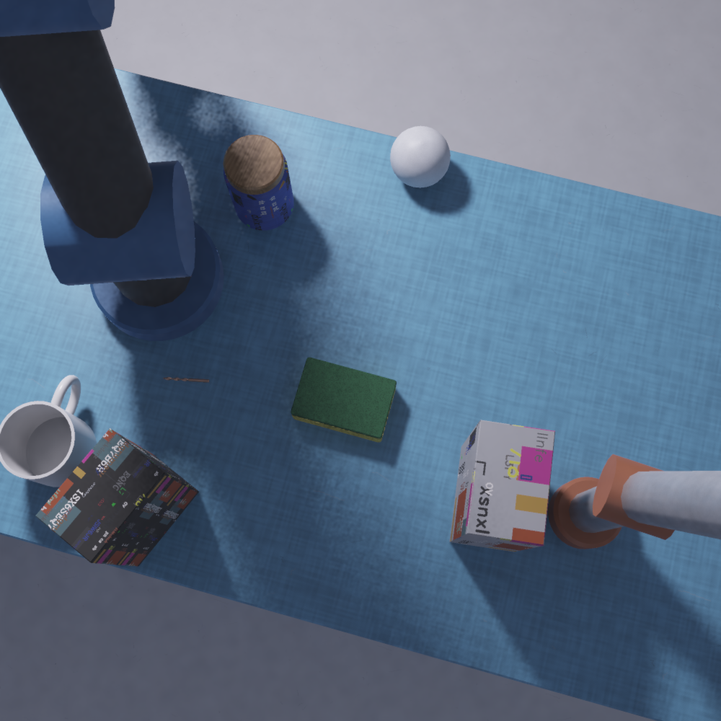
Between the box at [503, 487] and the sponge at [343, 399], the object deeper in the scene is the sponge.
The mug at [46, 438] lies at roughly 941 mm from the camera.
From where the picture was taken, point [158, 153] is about 1025 mm away.
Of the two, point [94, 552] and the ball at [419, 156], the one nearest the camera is point [94, 552].
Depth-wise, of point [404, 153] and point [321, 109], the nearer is point [404, 153].
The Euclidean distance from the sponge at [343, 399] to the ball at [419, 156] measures 274 mm.
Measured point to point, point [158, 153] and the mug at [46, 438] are 347 mm apart.
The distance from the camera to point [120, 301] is 946 mm.
